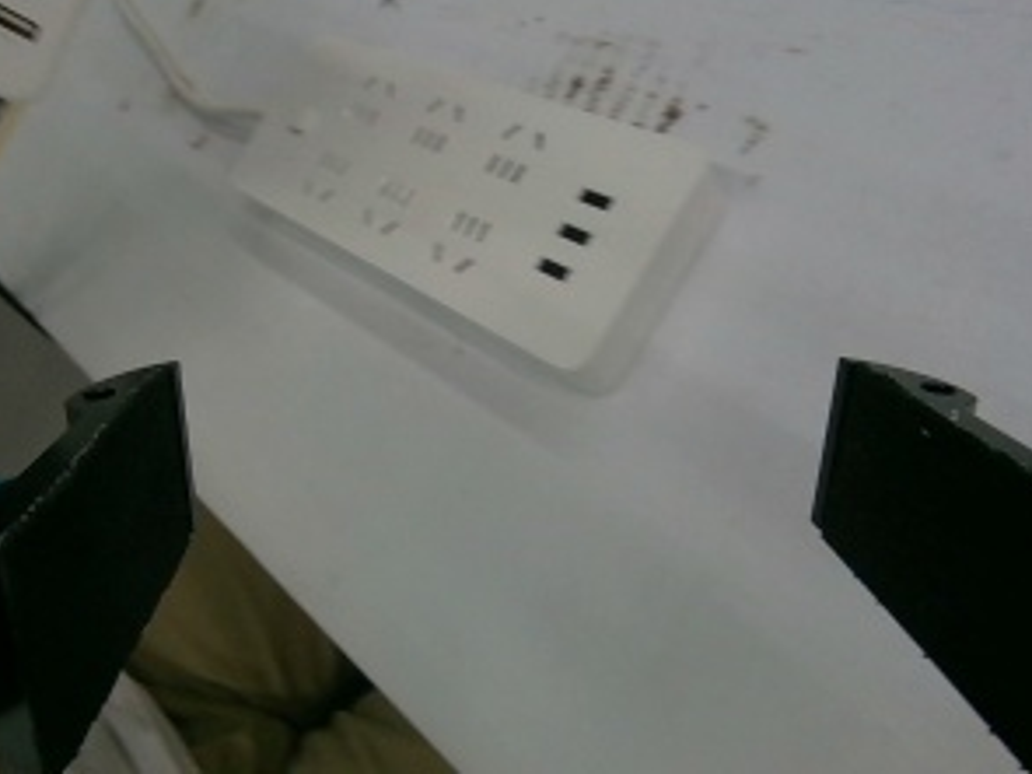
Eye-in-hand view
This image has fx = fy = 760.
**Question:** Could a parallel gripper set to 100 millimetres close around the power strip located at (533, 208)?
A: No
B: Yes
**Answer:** B

